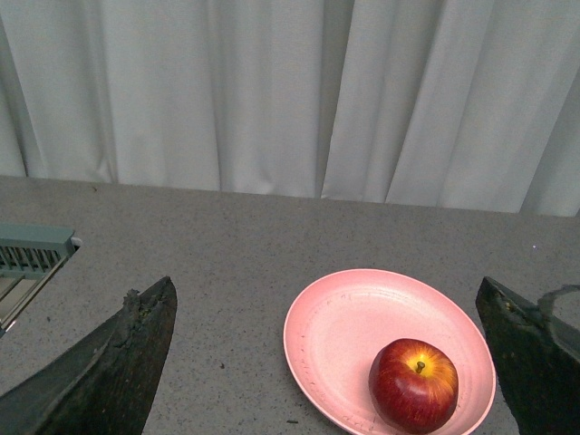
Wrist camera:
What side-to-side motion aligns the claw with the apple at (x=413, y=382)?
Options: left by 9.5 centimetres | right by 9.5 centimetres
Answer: right by 9.5 centimetres
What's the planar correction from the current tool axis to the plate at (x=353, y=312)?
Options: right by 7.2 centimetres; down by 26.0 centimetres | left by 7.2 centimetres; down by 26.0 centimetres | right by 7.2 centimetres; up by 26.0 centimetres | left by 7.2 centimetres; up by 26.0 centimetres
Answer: right by 7.2 centimetres; down by 26.0 centimetres
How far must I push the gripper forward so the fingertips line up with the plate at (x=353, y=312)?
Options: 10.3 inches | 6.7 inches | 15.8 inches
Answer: 10.3 inches
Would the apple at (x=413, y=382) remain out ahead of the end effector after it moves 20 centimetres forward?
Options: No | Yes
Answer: No
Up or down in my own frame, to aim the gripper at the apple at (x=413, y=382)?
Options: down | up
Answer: down
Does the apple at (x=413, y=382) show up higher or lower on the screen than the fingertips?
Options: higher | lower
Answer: lower
